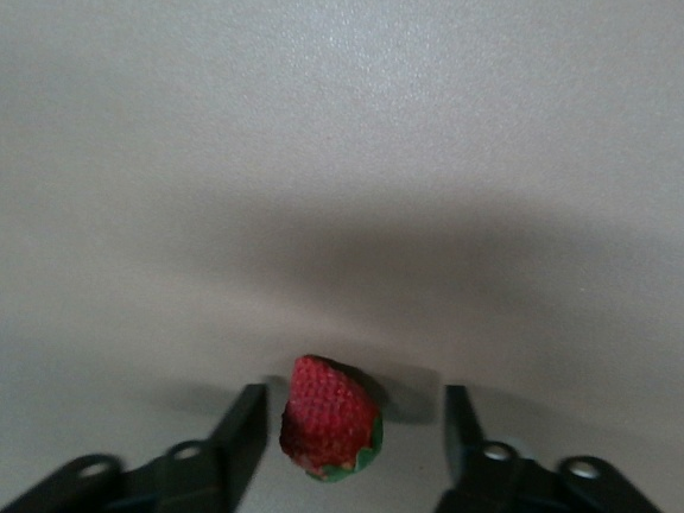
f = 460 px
What's the range from the camera to the red strawberry? Answer in cm. Answer: approx. 13.7 cm
How much jaw opening does the red strawberry require? Answer in cm. Answer: approx. 3.2 cm
